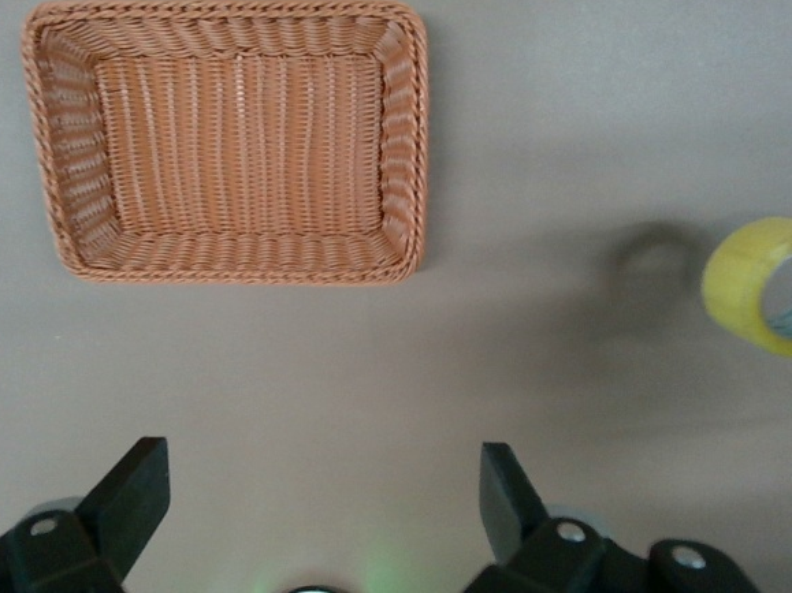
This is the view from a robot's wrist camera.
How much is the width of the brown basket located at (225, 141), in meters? 0.243 m
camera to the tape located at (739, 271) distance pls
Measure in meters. 0.461 m
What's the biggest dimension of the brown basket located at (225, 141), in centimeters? 34.4 cm
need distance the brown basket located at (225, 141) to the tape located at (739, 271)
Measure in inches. 19.1 in
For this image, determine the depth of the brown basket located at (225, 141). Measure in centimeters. 52.1 cm
